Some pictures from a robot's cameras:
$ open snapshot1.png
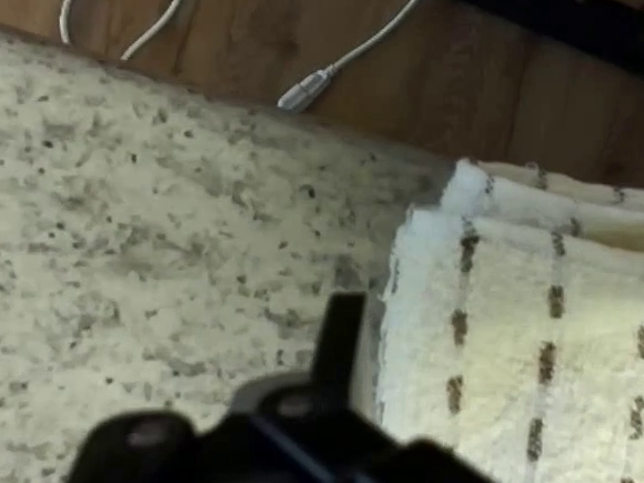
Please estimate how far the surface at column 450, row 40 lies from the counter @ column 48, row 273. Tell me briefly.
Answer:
Close to 34.6 inches.
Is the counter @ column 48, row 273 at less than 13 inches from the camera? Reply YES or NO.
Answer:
YES
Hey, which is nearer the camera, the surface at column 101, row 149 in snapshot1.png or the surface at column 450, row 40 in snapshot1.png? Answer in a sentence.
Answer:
Pretty sure it's the surface at column 101, row 149 in snapshot1.png.
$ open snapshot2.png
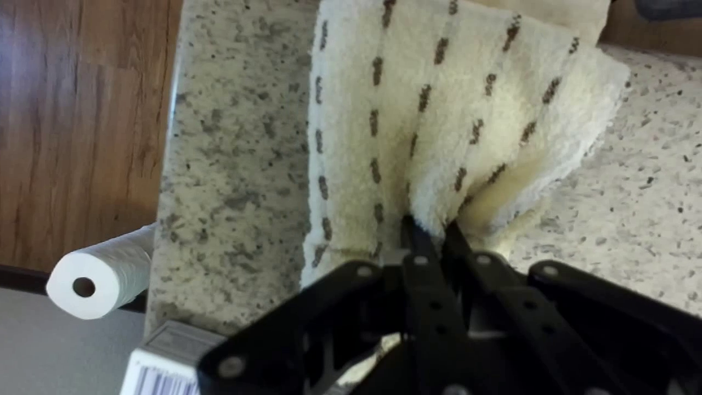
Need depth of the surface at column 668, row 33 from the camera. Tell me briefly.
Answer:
6.6 inches, roughly.
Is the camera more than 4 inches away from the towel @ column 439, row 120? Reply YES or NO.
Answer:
YES
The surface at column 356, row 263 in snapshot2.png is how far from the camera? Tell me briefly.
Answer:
4.8 inches, roughly.
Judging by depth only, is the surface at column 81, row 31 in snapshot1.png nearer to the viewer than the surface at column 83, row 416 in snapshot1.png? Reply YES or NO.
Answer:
NO
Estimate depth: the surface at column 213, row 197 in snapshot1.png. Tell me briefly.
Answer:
Around 9.1 inches.
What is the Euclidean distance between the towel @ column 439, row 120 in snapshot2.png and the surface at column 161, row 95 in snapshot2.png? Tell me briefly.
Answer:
approx 41.7 inches
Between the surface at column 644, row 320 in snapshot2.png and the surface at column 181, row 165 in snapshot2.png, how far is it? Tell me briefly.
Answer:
Somewhere around 7.1 inches.
